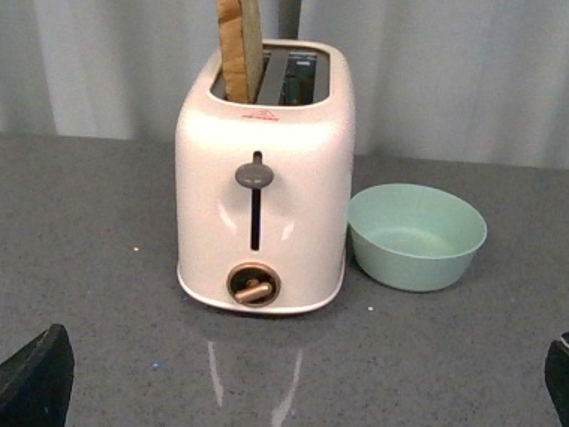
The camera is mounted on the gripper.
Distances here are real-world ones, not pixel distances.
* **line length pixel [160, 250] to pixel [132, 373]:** 152 millimetres
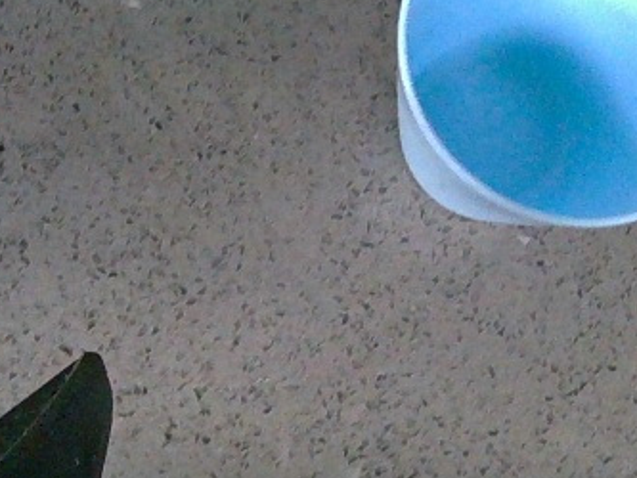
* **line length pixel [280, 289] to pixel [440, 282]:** 49 millimetres
